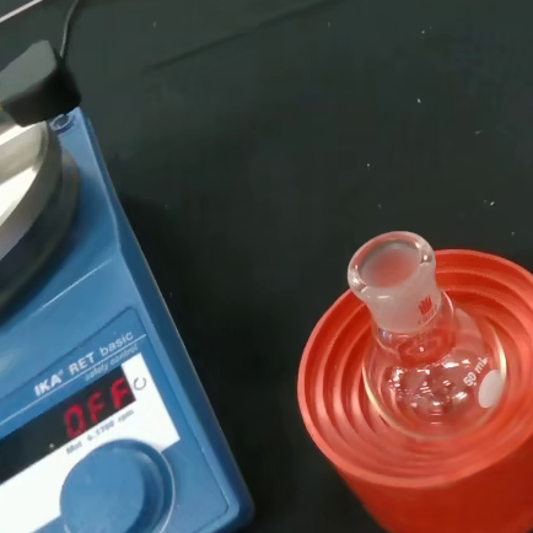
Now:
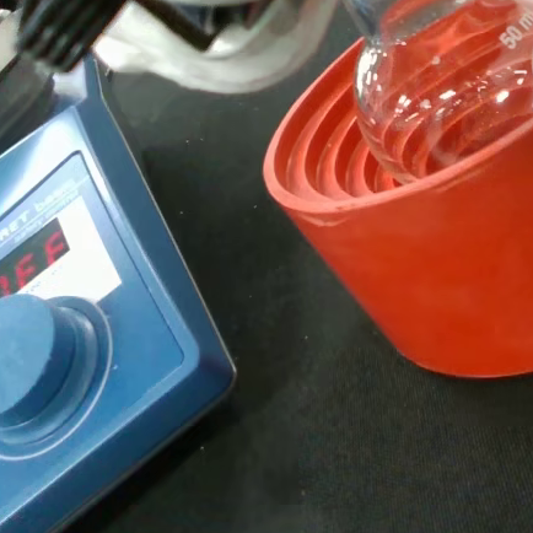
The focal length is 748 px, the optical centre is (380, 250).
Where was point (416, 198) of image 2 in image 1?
[411, 490]
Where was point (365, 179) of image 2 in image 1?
[360, 404]
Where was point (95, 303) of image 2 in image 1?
[160, 452]
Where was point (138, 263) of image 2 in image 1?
[192, 427]
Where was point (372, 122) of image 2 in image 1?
[375, 386]
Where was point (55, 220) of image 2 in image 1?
[120, 368]
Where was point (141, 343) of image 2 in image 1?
[197, 491]
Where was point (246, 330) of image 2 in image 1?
[245, 448]
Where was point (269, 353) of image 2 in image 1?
[266, 475]
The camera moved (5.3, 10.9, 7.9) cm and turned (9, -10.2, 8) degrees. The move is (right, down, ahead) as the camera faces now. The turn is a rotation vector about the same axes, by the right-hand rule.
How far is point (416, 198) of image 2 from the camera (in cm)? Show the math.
Match in image 1: (411, 490)
Lens distortion: small
With the camera's turn undone = (411, 490) rotated by (-9, 10.2, -8) degrees = (599, 620)
Parallax in y = 620 - 198 = 422 px
Pixels from centre = 620 - 250 = 370 px
Depth = (focal length * move down - pixels from centre * move ahead) / parallax = (748 * 10.9 - 370 * 7.9) / 422 = (8153.2 - 2923) / 422 = 5230.2 / 422 = 12.4 cm
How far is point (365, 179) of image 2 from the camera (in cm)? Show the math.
Match in image 1: (360, 404)
Lens distortion: small
With the camera's turn undone = (360, 404) rotated by (-9, 10.2, -8) degrees = (528, 526)
Parallax in y = 526 - 179 = 347 px
Pixels from centre = 526 - 250 = 276 px
Depth = (focal length * move down - pixels from centre * move ahead) / parallax = (748 * 10.9 - 276 * 7.9) / 347 = (8153.2 - 2180.4) / 347 = 5972.8 / 347 = 17.2 cm
